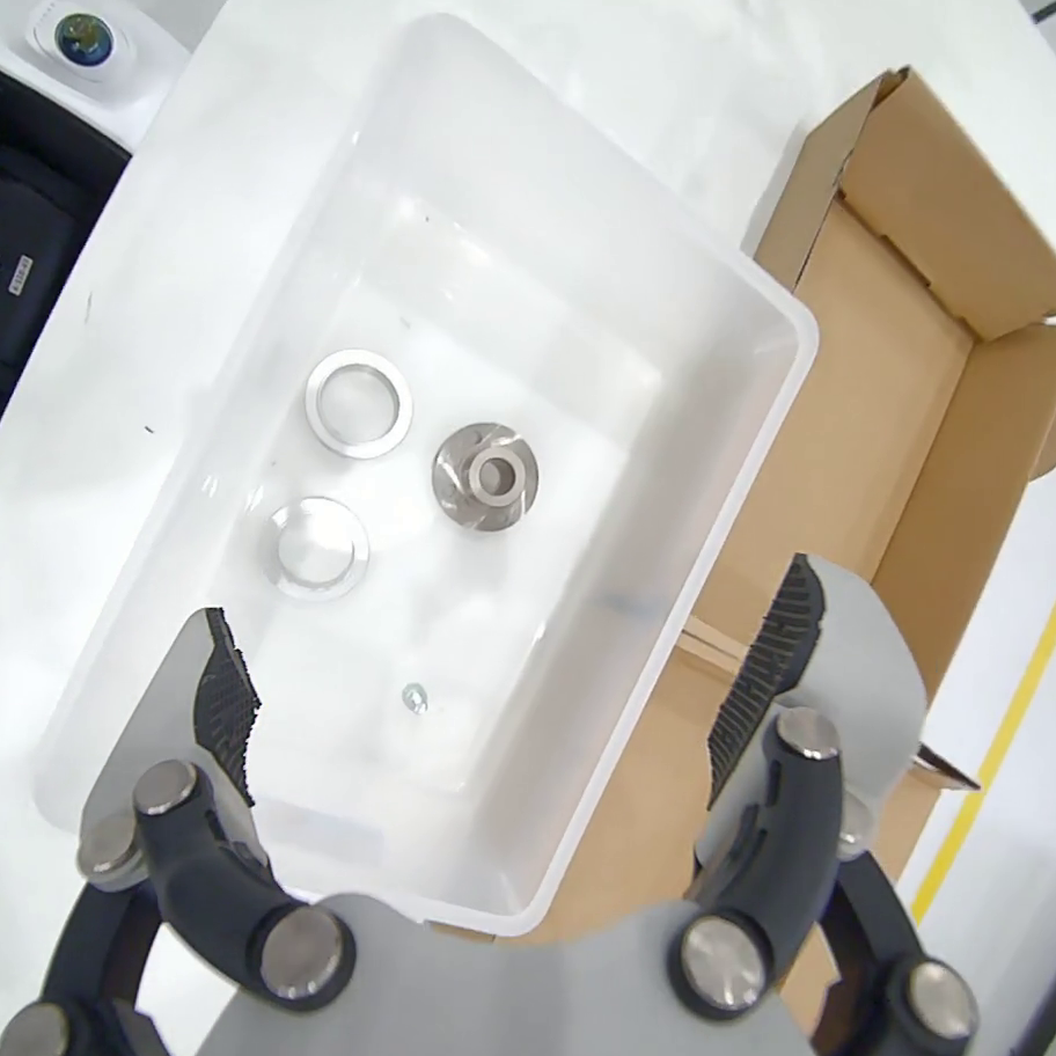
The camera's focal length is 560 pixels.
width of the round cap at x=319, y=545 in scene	4.4cm
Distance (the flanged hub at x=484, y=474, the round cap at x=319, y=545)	8.9cm
